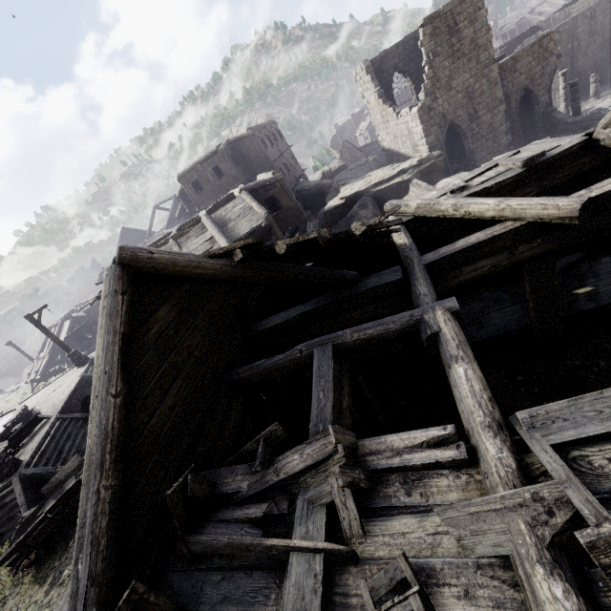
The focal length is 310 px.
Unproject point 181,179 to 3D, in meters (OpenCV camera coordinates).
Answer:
(-10.24, -10.48, 25.31)

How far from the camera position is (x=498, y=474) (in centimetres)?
278

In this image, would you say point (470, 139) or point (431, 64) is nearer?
point (431, 64)

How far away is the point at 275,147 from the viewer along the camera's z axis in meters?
28.4

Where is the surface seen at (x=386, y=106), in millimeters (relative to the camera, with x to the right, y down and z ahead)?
(5735, -14151, 21719)

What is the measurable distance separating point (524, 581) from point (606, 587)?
483mm

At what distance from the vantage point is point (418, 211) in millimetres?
7789

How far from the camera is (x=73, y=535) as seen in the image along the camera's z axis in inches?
412

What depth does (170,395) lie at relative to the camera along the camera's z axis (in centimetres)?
527

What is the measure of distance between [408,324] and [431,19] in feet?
71.1

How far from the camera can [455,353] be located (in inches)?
158

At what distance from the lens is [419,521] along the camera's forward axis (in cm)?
299

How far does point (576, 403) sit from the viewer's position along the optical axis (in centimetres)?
291

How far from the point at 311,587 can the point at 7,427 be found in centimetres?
2150

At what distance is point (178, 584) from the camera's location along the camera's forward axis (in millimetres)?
3760

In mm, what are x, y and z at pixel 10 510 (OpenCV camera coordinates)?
(-12051, 8379, 12500)

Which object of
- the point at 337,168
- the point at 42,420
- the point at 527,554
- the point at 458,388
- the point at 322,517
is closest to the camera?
the point at 527,554

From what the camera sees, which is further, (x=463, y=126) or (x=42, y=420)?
(x=463, y=126)

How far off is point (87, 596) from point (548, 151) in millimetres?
11289

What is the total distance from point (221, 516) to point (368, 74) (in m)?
26.2

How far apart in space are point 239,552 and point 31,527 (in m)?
11.5

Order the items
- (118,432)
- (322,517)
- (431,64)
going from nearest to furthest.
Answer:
1. (322,517)
2. (118,432)
3. (431,64)

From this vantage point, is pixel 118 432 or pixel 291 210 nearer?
pixel 118 432
